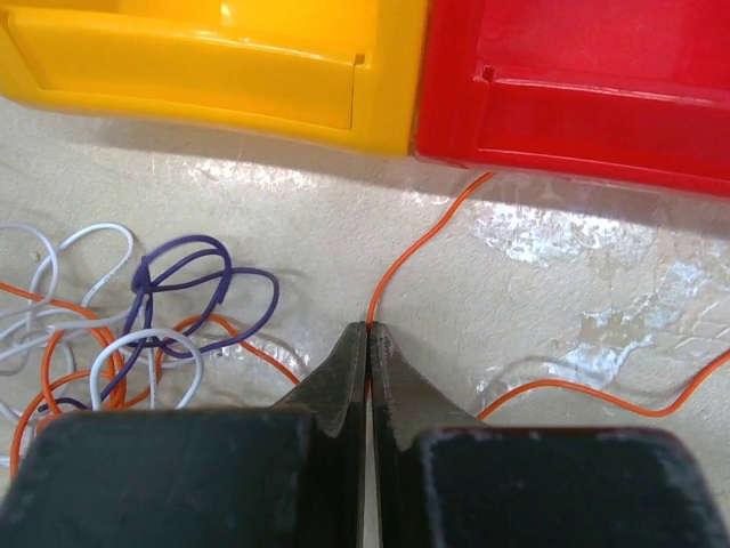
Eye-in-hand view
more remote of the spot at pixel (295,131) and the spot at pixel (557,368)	the spot at pixel (557,368)
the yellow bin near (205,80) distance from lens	12 centimeters
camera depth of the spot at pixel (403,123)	11 centimeters
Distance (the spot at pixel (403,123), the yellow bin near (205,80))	5 centimeters
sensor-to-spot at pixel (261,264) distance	15 centimeters
